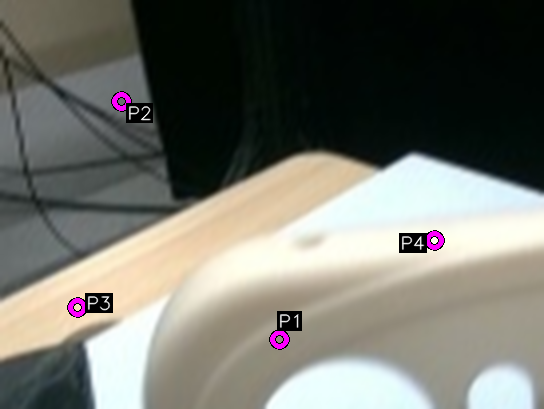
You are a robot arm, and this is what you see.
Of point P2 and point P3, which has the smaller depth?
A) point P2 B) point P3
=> B
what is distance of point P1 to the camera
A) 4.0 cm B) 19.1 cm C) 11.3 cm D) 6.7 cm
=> D
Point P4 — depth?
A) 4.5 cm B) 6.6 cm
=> B
